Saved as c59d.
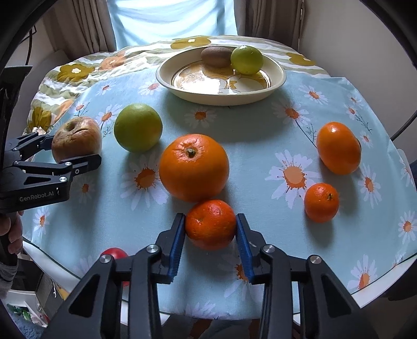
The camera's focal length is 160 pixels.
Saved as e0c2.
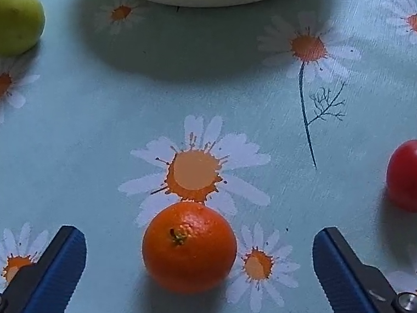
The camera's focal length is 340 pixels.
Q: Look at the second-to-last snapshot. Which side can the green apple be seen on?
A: left
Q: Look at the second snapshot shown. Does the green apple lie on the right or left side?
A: left
